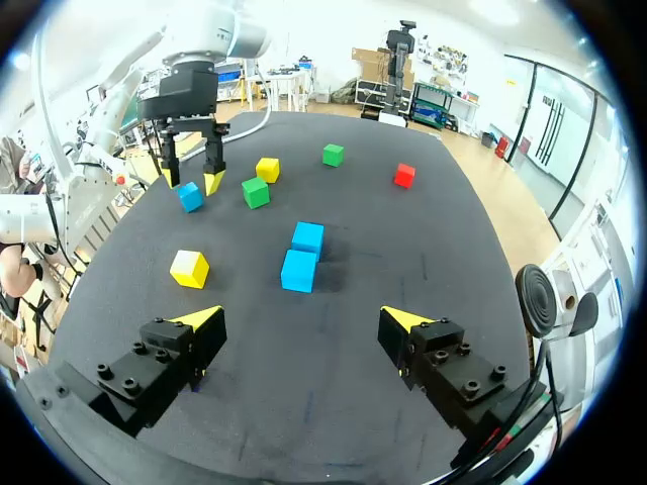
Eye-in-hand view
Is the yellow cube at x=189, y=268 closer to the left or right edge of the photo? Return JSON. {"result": "left"}
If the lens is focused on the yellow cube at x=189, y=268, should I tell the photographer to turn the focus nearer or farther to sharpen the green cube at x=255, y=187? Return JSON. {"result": "farther"}
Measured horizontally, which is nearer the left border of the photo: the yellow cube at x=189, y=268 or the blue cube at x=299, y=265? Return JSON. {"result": "the yellow cube"}
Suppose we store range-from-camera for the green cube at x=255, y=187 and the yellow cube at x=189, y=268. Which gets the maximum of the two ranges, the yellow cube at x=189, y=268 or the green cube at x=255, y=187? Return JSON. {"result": "the green cube"}
